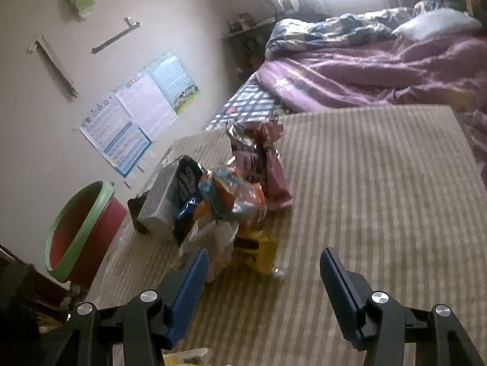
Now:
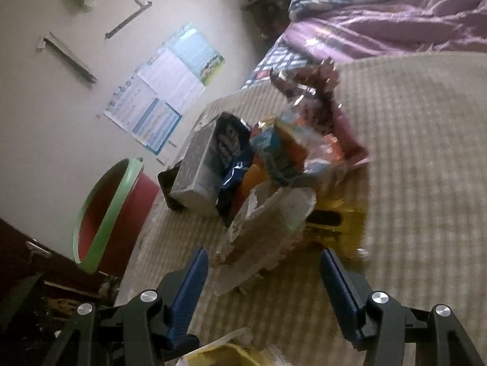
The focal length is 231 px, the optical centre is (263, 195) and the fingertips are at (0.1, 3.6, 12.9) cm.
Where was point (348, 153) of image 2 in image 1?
[276, 197]
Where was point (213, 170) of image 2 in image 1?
[173, 202]
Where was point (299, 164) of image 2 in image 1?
[229, 205]
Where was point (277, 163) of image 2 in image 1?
[215, 203]
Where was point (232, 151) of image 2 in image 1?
[188, 188]
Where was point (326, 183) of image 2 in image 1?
[251, 219]
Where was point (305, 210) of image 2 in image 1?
[229, 238]
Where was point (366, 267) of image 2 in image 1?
[282, 283]
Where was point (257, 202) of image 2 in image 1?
[198, 229]
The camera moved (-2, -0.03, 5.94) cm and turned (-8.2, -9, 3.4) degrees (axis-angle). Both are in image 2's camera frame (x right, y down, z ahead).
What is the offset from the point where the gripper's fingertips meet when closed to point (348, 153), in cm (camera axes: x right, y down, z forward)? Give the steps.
Same point in image 1: (276, 197)
Lens distortion: too large to triangulate
Depth ≈ 18.4 cm
Right of the camera ≈ 7.1 cm
Down from the camera ≈ -3.5 cm
Offset = (right, down, depth) - fingertips = (7.1, -3.5, 18.4) - (0.1, 3.6, 12.9) = (7.0, -7.1, 5.5) cm
If I closed now, would that point be between the fingertips? no
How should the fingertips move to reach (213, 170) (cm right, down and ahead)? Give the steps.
Same point in image 1: (173, 202)
Lens distortion: small
With the camera's turn undone = (173, 202) rotated by (8.2, 9, -3.4) degrees = (212, 173)
Shift in y = 173 - 170 = 3 px, too small to triangulate
Depth ≈ 23.6 cm
Right of the camera = (x - centre x) * depth / focal length = (213 - 263) * 23.6 / 231 = -5.1 cm
Down from the camera = (y - centre y) * depth / focal length = (170 - 195) * 23.6 / 231 = -2.6 cm
Offset = (right, down, depth) - fingertips = (-5.1, -2.6, 23.6) - (0.1, 3.6, 12.9) = (-5.2, -6.2, 10.7) cm
If I closed now, would that point be between the fingertips? no
